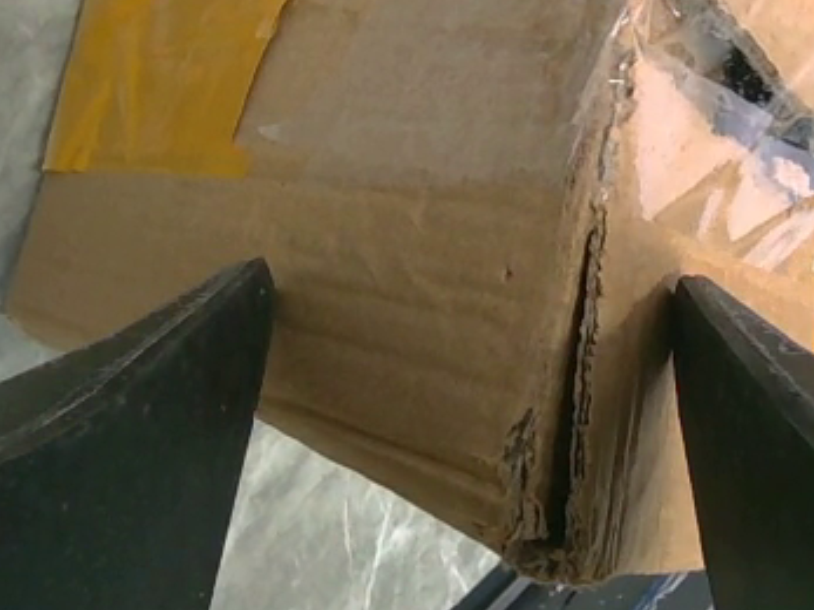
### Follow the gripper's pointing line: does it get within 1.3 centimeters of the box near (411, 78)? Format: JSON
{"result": false}

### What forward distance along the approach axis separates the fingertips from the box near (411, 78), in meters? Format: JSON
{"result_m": 0.024}

